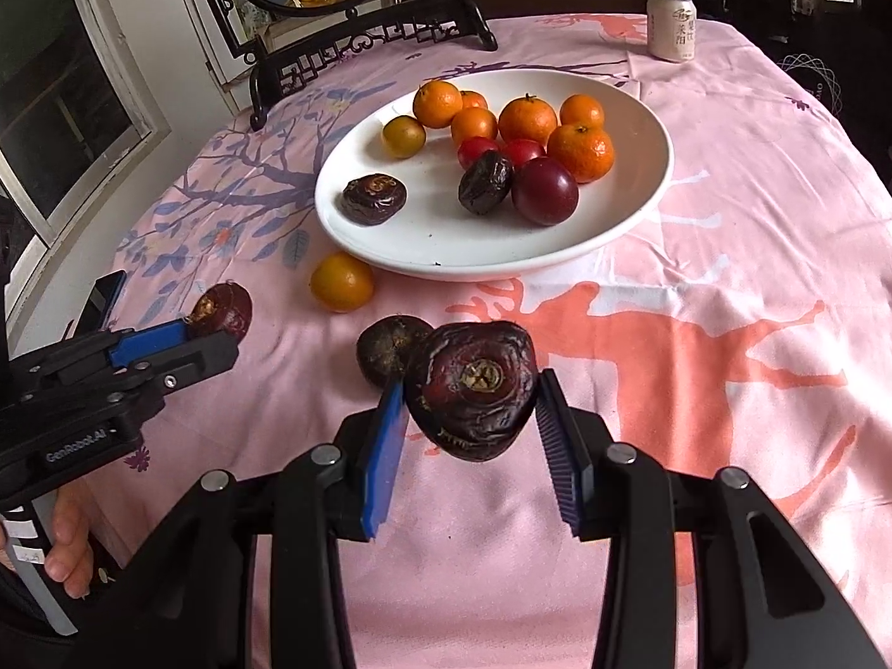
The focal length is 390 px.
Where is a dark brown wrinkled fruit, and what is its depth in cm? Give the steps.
Pixel: (471, 376)
Edges: (471, 323), (471, 461)
Apparent span = 461 - 323 = 138 px
Physical span ≈ 4.2 cm
Depth = focal length * physical span / apparent span = 390 * 4.2 / 138 = 11.9 cm
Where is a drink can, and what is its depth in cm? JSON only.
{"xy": [672, 12], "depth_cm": 33.8}
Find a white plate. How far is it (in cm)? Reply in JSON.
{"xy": [433, 238], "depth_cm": 24.5}
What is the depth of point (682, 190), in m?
0.238
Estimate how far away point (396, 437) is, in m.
0.099
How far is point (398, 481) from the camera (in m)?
0.160
